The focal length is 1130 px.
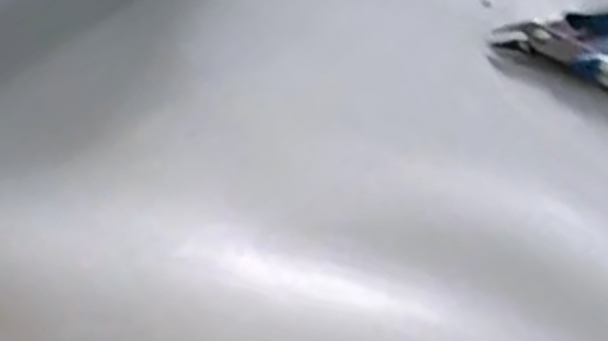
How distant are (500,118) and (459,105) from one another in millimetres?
17

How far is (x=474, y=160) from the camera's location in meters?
0.438

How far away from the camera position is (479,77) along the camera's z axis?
45.1 cm

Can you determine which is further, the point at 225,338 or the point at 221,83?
the point at 221,83

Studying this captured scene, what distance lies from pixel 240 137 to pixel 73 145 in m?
0.063

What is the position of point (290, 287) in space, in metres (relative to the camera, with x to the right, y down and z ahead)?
(-0.005, 0.042, 0.408)

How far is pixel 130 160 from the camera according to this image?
42.6cm

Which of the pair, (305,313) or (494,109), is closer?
(305,313)

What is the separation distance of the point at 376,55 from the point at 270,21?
0.151ft

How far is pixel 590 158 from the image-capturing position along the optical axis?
0.435 metres

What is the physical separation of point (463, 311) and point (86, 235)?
13.8 cm

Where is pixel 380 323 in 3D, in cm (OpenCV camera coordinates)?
(2.7, 5.4, 40.5)

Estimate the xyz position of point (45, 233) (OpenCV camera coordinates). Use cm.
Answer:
(-9.3, 2.3, 40.8)

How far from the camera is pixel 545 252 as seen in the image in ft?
1.382

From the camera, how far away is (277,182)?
42.8cm

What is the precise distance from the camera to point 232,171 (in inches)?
16.86

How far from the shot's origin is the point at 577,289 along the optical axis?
1.361 feet

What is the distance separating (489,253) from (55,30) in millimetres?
192

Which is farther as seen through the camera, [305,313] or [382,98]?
[382,98]

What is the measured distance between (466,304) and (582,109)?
0.308 feet

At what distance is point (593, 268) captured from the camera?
0.417 metres
